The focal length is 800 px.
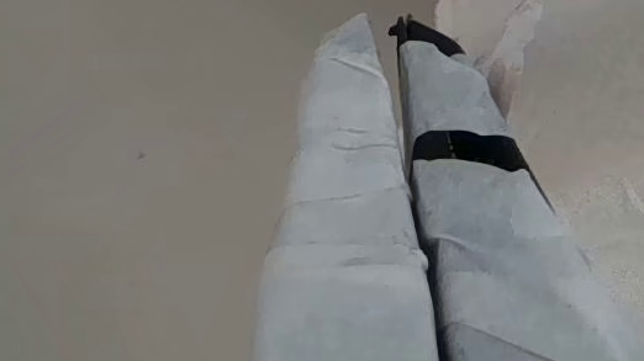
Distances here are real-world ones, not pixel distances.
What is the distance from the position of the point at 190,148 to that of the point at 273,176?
0.022 m

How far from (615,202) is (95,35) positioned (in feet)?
0.452

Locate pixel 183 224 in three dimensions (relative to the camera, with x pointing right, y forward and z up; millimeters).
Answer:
(-32, 186, -10)

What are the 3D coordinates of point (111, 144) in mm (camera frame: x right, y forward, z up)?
(-52, 197, 9)

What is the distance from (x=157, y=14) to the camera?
0.212 meters

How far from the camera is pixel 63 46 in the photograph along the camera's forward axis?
21.2 centimetres

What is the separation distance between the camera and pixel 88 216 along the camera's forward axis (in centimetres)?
19.0

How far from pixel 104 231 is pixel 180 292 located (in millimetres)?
25

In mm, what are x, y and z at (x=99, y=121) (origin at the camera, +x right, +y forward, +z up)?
(-56, 201, 15)

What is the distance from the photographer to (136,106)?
201 mm

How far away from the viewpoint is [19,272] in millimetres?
187

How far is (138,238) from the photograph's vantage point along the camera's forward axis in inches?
7.33

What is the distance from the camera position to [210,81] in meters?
0.201

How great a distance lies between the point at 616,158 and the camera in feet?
0.528

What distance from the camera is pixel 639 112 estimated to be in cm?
15.5
